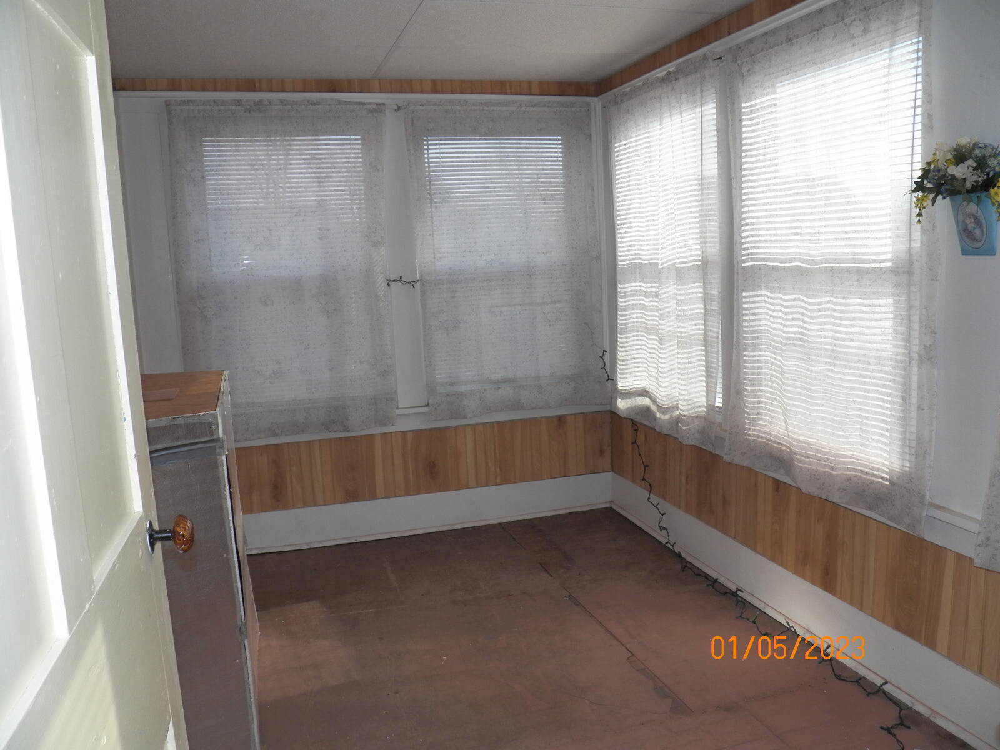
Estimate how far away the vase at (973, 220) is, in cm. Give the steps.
Endpoints: (971, 194), (983, 255)
Real span ≈ 15.7 cm
Span in the image = √((983 − 971)² + (255 − 194)²) = 62 px
Focal length ≈ 810 px
Depth = focal length × real span ÷ span in the image = 810 × 15.7 ÷ 62 = 205.1 cm
